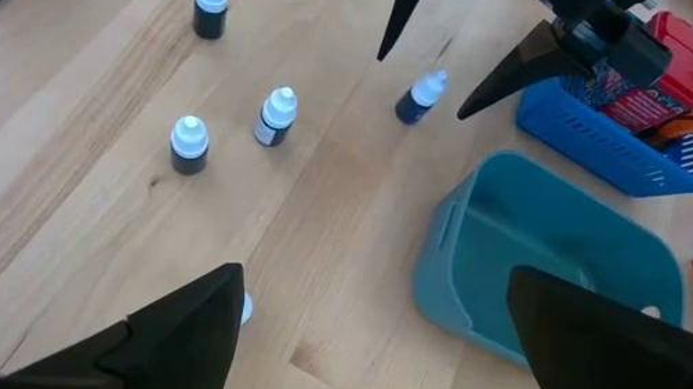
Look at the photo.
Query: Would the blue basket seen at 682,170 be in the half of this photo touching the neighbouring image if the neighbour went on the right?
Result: Yes
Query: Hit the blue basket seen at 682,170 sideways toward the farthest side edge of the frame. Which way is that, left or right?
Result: Left
